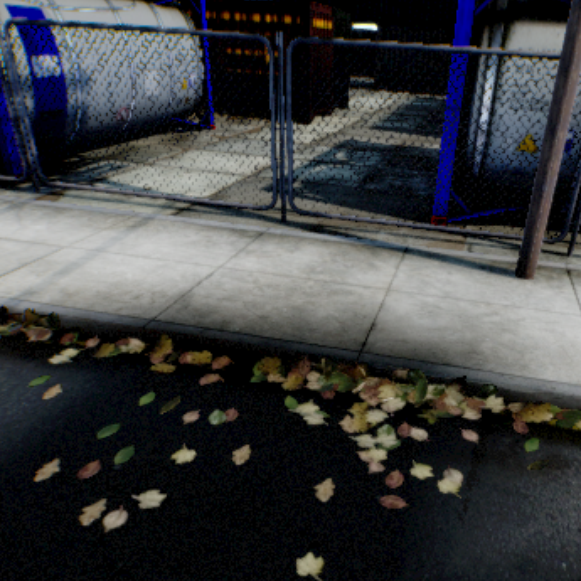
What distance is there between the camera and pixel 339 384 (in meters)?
4.18

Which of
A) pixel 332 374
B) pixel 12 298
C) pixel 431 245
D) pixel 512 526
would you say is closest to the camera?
pixel 512 526

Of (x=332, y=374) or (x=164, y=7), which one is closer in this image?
(x=332, y=374)

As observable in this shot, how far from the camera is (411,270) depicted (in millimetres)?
5983

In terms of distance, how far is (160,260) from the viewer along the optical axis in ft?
20.4

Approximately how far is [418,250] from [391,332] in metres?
2.29

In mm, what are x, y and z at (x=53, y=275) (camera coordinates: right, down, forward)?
(-2310, -103, 5803)

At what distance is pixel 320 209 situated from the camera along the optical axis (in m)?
8.22

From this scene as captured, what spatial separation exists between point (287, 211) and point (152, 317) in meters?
3.66

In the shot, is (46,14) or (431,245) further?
(46,14)

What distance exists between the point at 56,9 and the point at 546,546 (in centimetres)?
1069

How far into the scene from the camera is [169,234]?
7.03 m

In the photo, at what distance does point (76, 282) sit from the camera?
5644mm

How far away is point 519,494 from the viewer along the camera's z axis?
3047 mm

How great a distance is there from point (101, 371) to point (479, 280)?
3828 mm

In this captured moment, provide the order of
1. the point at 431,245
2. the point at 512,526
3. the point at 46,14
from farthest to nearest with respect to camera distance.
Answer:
the point at 46,14
the point at 431,245
the point at 512,526

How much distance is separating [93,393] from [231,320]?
1258 millimetres

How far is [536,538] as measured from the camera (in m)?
2.73

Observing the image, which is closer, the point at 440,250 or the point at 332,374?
the point at 332,374

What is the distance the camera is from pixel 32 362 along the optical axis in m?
4.62

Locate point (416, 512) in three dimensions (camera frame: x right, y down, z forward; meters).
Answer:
(0.74, 1.30, 2.95)

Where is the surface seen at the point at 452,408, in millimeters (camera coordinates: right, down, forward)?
(1226, 893, 3863)

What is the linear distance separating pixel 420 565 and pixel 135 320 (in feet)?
10.5
